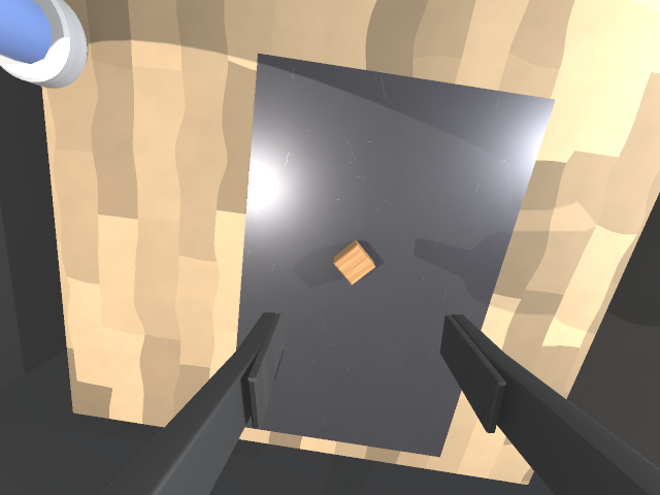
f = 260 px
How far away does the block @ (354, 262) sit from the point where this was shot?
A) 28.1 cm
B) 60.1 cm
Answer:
A) 28.1 cm
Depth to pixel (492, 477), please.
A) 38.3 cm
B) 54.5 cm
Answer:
A) 38.3 cm
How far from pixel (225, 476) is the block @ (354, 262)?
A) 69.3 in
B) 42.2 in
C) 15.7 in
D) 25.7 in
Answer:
A) 69.3 in
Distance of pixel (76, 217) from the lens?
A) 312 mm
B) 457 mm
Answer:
A) 312 mm
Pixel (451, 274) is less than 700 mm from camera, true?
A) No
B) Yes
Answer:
B) Yes
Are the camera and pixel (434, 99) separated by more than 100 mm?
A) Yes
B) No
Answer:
A) Yes
